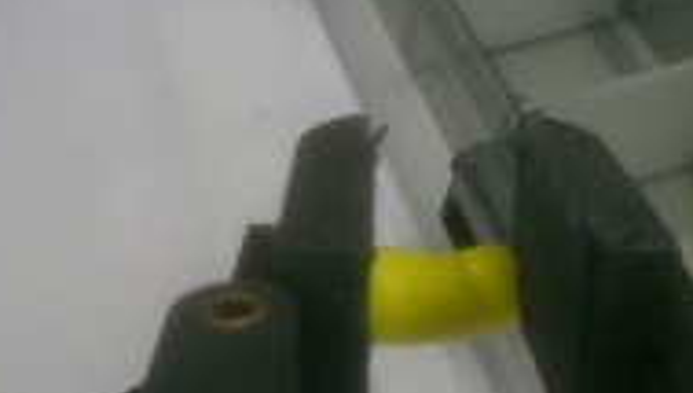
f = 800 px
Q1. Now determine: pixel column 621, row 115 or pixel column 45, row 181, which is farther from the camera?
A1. pixel column 45, row 181

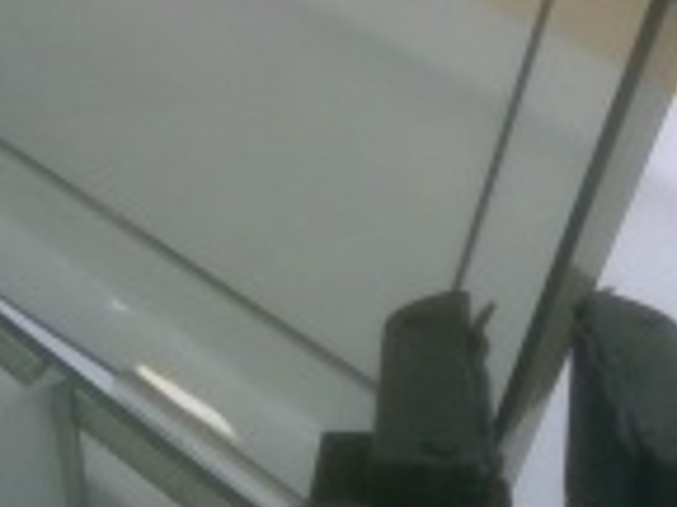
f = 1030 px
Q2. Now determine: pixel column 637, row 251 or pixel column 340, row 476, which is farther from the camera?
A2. pixel column 637, row 251

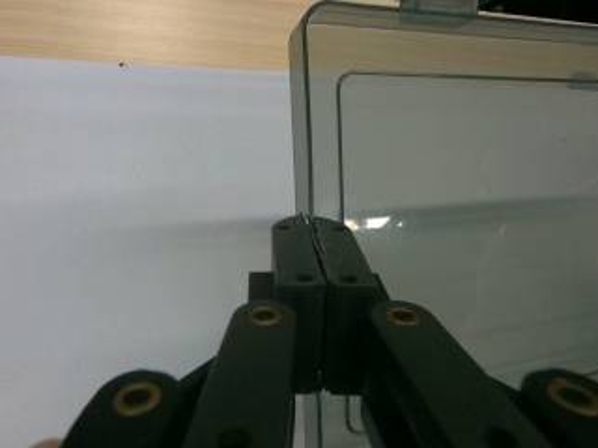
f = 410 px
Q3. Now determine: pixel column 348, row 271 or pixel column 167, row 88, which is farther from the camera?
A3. pixel column 167, row 88

